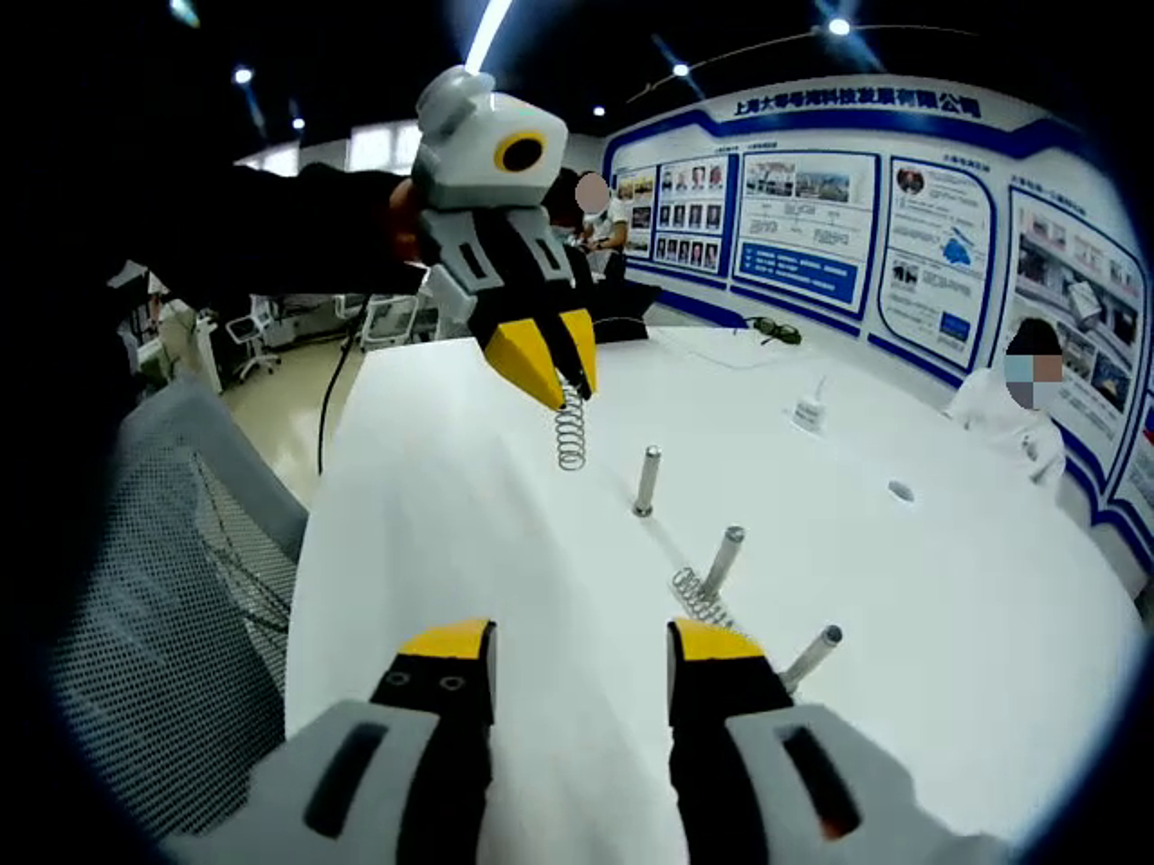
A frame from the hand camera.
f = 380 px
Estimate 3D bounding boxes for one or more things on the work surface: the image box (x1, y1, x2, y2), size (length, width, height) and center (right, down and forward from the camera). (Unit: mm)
1. silver metal rod: [701, 526, 745, 600]; [11, 7, 57]; [87, 83, 210] mm

